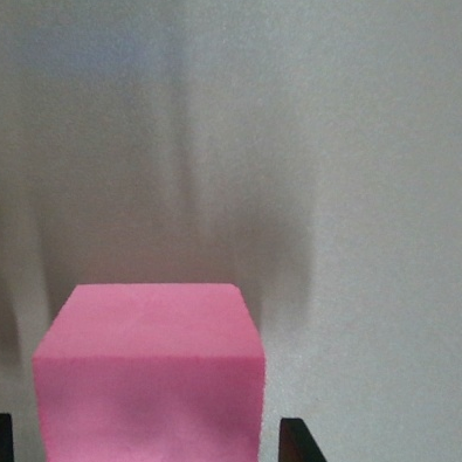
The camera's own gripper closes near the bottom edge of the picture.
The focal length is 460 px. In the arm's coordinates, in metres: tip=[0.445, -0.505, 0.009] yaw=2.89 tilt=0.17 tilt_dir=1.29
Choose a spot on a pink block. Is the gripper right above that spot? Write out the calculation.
Pink block: at (150, 370)
Going straight down, the gripper lands at: (147, 440)
Error right in the picture: about 0.005 m
Error up in the picture: about 0.051 m
Picture right, in the arm's axes = (cos(yaw), sin(yaw)) = (cos(2.89), sin(2.89)) = (-0.969, 0.249)
Picture up, in the arm's axes = (-sin(yaw), cos(yaw)) = (-0.249, -0.969)
Move = error right * picture right + error up * picture up = 0.005 * (-0.969, 0.249) + 0.051 * (-0.249, -0.969) = (-0.018, -0.048) m
Goal = tip + move = (0.445, -0.505) + (-0.018, -0.048) = (0.427, -0.553) m
Length of the move = sqrt((-0.018)^2 + (-0.048)^2) = 0.051 m
Lined up (within 0.02 m)? 0.051 >= 0.02, so no
